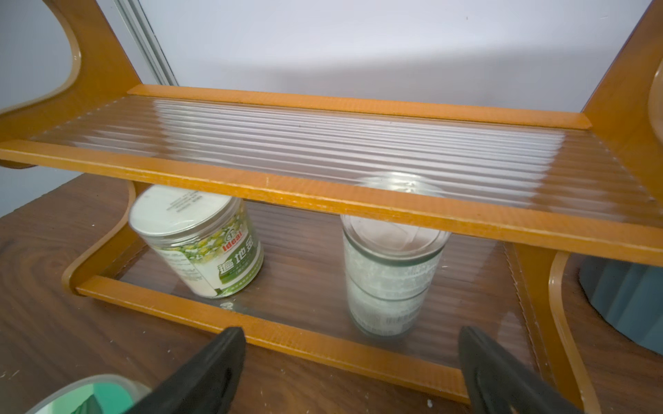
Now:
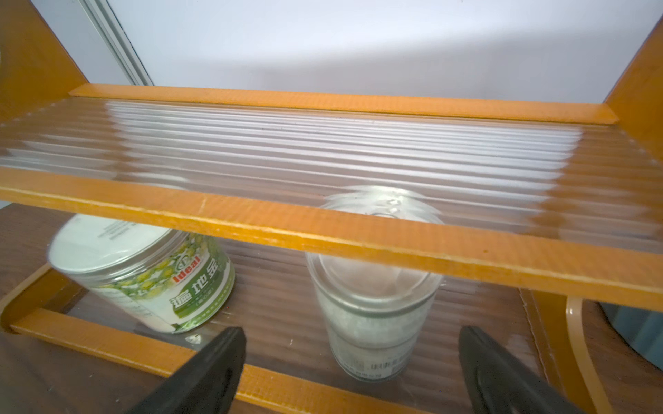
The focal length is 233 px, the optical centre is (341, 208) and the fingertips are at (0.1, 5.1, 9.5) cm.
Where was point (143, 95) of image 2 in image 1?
[193, 95]
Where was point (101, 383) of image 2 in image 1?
[154, 337]
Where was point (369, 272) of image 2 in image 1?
[390, 236]
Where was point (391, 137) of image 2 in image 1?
[405, 135]
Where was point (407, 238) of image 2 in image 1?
[422, 205]
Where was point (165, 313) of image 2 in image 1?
[213, 278]
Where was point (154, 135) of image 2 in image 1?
[208, 129]
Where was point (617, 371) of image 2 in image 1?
[592, 340]
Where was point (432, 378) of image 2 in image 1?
[434, 338]
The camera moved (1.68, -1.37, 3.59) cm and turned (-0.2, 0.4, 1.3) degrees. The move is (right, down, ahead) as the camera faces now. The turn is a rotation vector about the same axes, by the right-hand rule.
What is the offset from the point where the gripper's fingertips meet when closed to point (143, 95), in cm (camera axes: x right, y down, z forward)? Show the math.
In image 1: (193, 95)
Lens distortion: small
With the camera's turn undone = (193, 95) rotated by (0.2, -0.4, -1.3) degrees = (188, 97)
Disparity in x = 188 − 143 = 45 px
Pixels from centre = 188 − 341 = -153 px
Depth = (focal length × move right − pixels from centre × move ahead) ÷ disparity = (233 × 1.68 − (-153) × 3.59) ÷ 45 = (391.44 − (-549.27)) ÷ 45 = 940.71 ÷ 45 = 20.9 cm
Right of the camera ≈ -18.0 cm
Down from the camera ≈ -9.5 cm
Offset = (right, down, depth) − fingertips = (-18.0, -9.5, 20.9) − (0.1, 5.1, 9.5) = (-18.1, -14.6, 11.4) cm
Would the fingertips close on that exact spot? no
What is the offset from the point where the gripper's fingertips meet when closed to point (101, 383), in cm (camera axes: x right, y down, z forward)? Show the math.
In image 1: (154, 337)
Lens distortion: small
With the camera's turn undone = (154, 337) rotated by (0.2, -0.4, -1.3) degrees = (155, 341)
Disparity in x = 155 − 101 = 54 px
Pixels from centre = 155 − 341 = -186 px
Depth = (focal length × move right − pixels from centre × move ahead) ÷ disparity = (233 × 1.68 − (-186) × 3.59) ÷ 54 = (391.44 − (-667.74)) ÷ 54 = 1059.18 ÷ 54 = 19.6 cm
Right of the camera ≈ -20.4 cm
Down from the camera ≈ 13.7 cm
Offset = (right, down, depth) − fingertips = (-20.4, 13.7, 19.6) − (0.1, 5.1, 9.5) = (-20.5, 8.6, 10.1) cm
Would the fingertips close on that exact spot? no
